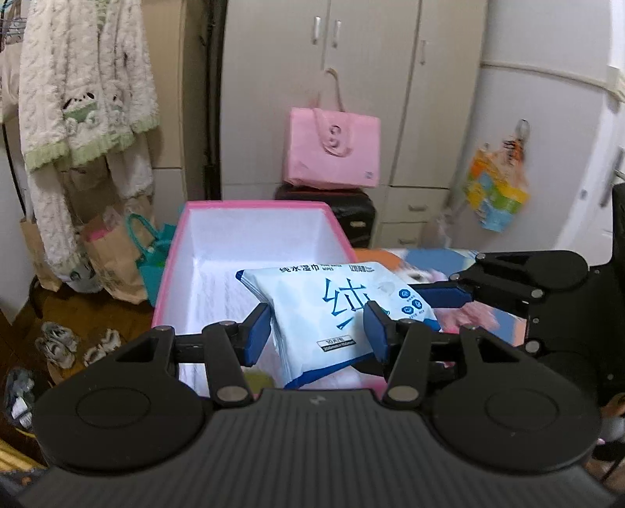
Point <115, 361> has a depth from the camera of six centimetres.
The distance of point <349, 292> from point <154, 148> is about one hundred fourteen centimetres.
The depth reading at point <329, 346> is fourteen centimetres.
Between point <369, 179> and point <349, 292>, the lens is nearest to point <349, 292>.
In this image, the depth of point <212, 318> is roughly thirty-five centimetres.
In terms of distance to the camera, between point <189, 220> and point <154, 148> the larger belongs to point <154, 148>.
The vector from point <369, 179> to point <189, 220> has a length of seventy-two centimetres.
